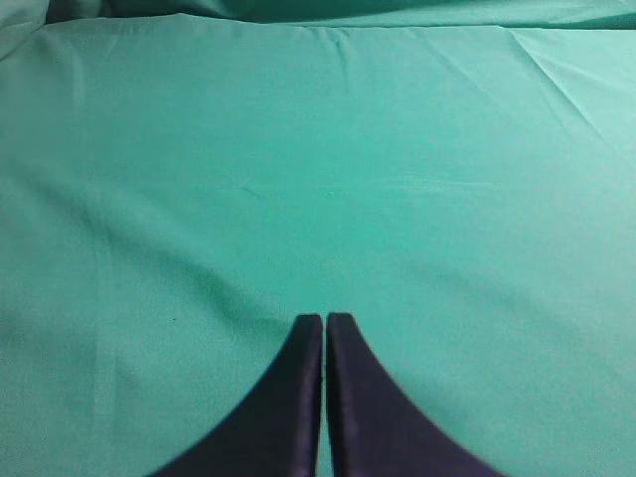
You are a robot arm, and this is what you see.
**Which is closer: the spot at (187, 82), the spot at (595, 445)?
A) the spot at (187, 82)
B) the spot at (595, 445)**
B) the spot at (595, 445)

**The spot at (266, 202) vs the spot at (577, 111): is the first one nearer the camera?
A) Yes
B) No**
A) Yes

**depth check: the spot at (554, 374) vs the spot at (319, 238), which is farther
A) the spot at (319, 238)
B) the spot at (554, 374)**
A) the spot at (319, 238)

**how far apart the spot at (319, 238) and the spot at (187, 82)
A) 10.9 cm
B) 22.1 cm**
B) 22.1 cm

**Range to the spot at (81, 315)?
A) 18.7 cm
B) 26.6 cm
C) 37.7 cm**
B) 26.6 cm

